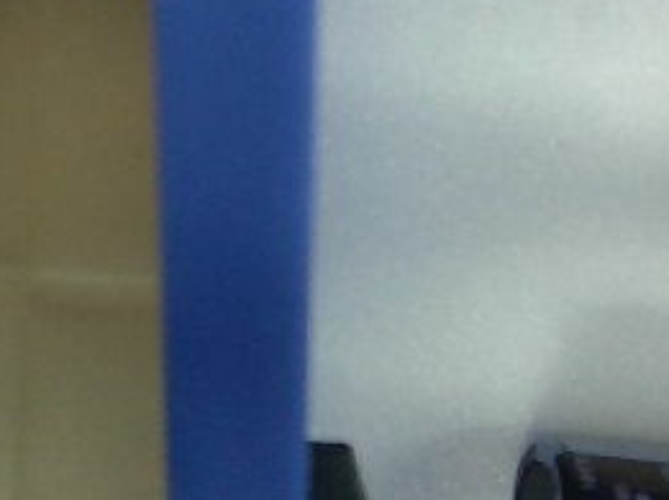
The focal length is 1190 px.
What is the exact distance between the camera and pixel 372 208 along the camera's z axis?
0.282 meters

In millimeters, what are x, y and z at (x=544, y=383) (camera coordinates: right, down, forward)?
(50, 32, 303)

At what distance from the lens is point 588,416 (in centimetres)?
30.7

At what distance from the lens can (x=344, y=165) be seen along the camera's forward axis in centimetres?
27.7

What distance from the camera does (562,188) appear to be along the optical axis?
286 millimetres

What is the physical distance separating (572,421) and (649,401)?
0.019 metres

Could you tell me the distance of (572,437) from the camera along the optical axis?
30.9cm

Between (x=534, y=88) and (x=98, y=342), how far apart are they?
0.392 feet

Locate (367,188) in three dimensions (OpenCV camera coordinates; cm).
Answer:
(0.8, -1.4, 28.0)

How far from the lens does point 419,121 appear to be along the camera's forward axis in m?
0.276

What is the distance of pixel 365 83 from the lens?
27.1cm

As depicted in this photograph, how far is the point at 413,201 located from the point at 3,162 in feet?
0.317

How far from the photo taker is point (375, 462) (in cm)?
30.6

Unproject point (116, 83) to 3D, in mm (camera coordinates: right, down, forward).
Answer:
(-50, -38, 268)

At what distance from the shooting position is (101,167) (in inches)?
10.80
